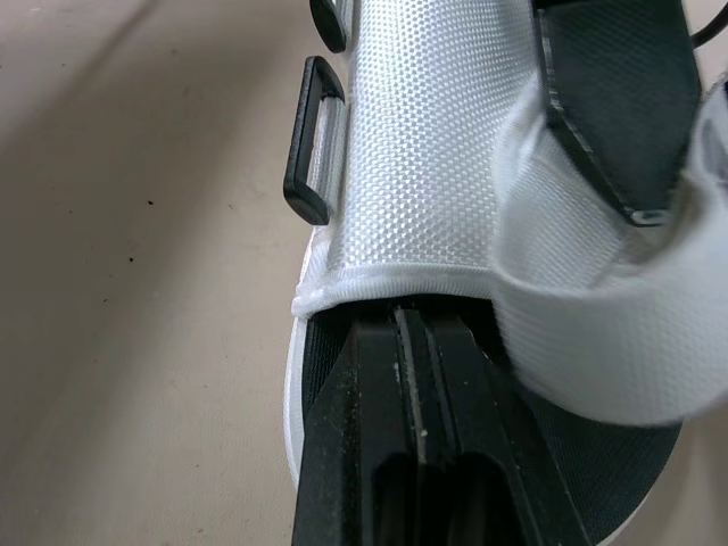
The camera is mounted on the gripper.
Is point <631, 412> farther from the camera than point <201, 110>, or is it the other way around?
Point <201, 110>

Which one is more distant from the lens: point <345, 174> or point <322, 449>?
Point <345, 174>

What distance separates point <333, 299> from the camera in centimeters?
8.6 cm

